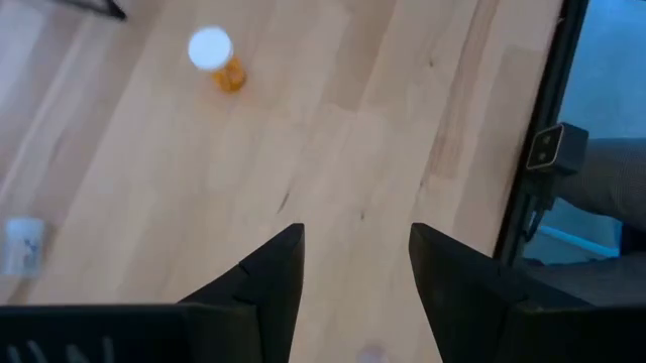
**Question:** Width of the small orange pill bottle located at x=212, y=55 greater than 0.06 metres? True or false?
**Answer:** False

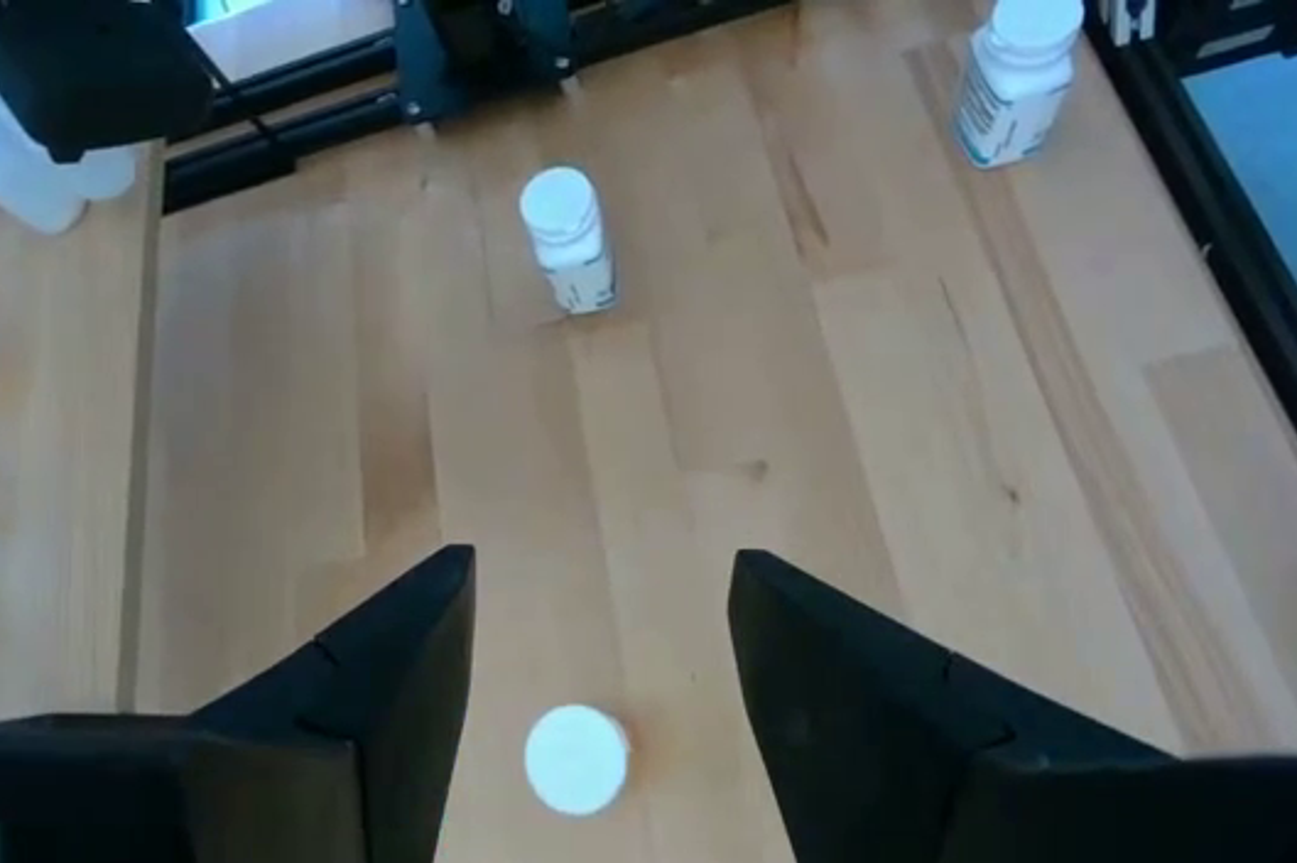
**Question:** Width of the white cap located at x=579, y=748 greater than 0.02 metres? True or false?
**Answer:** True

